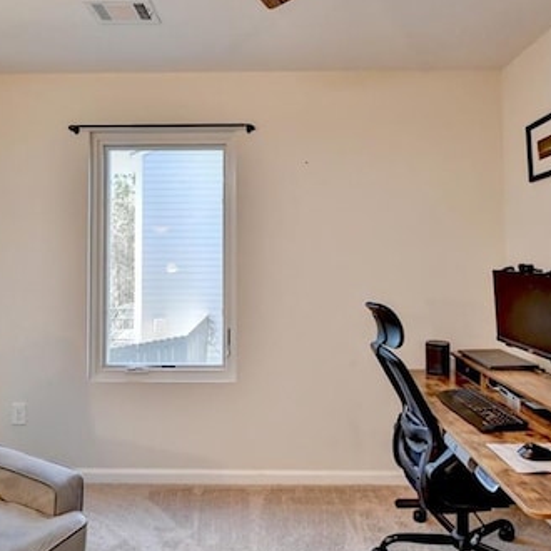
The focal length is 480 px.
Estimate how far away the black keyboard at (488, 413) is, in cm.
186.6
